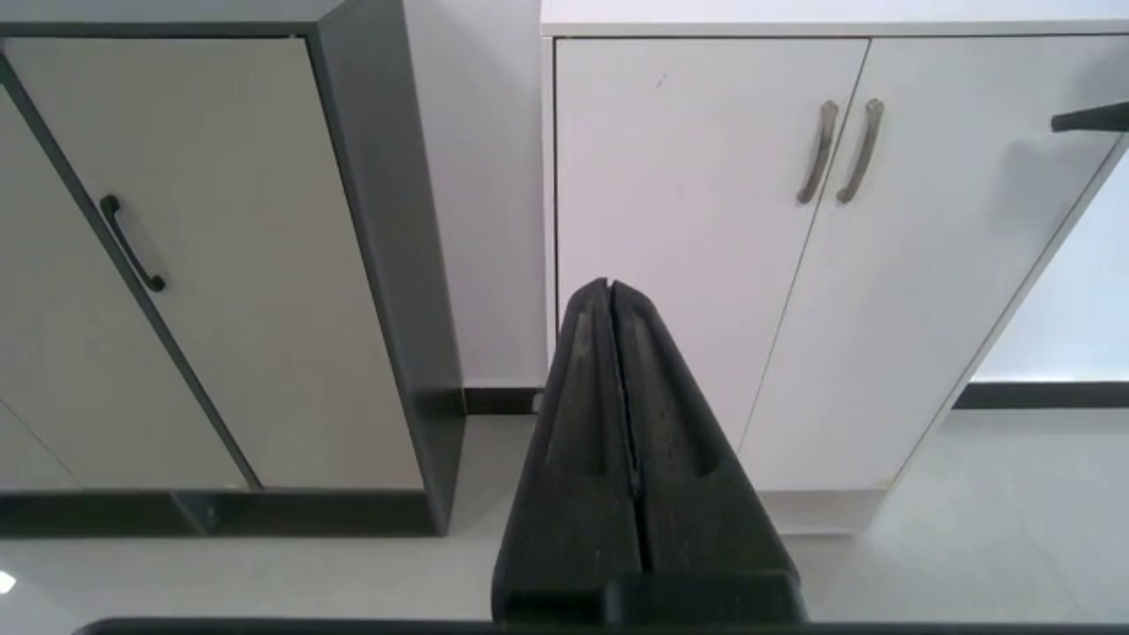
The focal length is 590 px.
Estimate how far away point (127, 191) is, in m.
0.53
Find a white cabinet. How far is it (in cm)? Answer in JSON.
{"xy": [706, 247], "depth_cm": 56.3}
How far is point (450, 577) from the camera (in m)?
0.90
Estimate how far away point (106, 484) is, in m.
0.84
